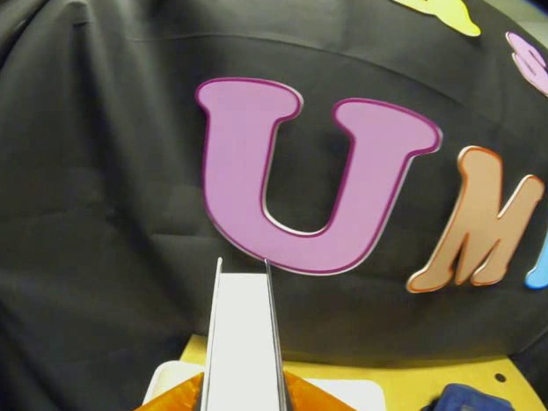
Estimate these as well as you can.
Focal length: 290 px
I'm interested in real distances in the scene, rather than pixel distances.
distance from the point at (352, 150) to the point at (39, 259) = 52.9 centimetres
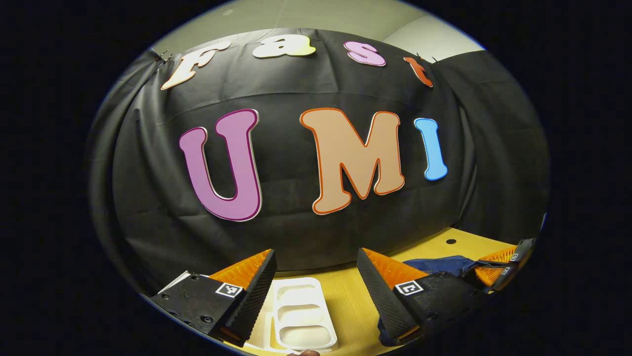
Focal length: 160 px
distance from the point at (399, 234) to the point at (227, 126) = 66.6 centimetres
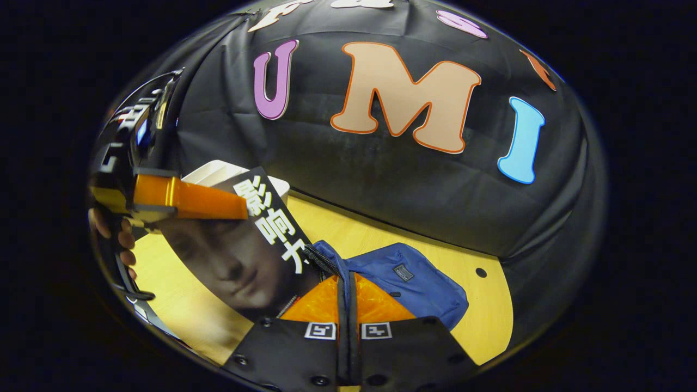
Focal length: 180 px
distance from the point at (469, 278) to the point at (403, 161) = 48.6 centimetres
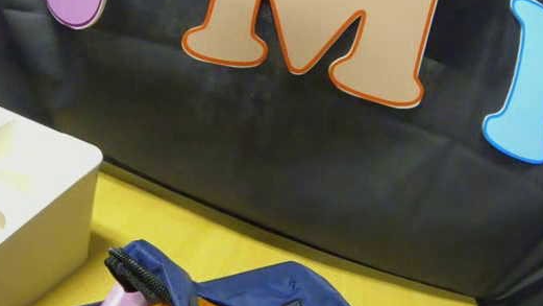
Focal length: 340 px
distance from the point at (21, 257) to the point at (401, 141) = 54.7 centimetres
